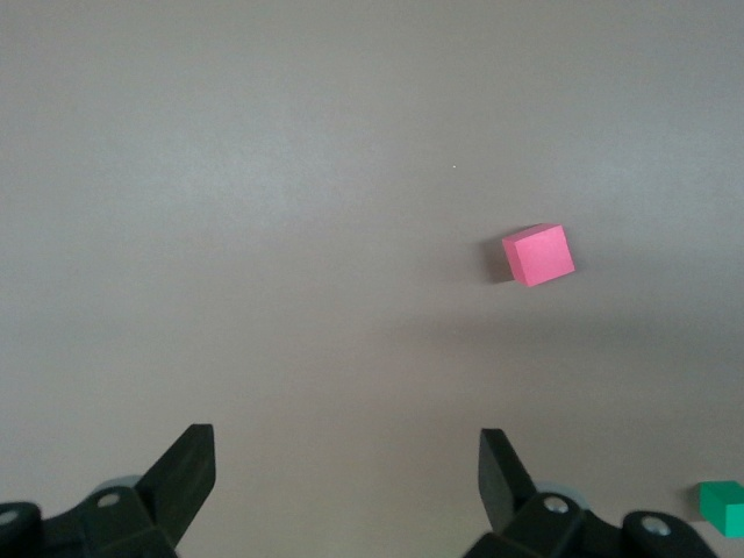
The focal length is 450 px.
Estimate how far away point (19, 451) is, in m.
0.676
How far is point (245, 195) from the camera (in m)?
0.603
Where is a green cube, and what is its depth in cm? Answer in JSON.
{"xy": [723, 507], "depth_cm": 60.7}
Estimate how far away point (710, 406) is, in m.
0.627
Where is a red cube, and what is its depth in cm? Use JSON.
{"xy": [537, 255], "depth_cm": 54.3}
